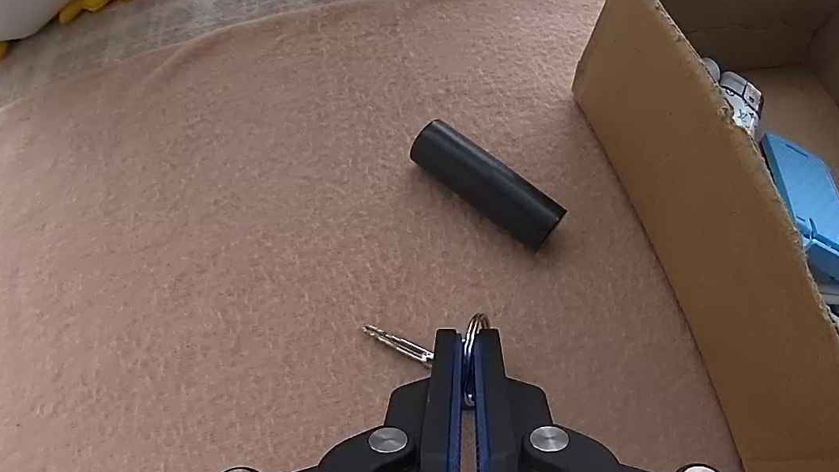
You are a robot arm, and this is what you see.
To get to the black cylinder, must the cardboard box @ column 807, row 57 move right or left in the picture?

left

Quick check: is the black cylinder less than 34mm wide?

yes

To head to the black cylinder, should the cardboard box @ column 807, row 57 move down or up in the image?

down

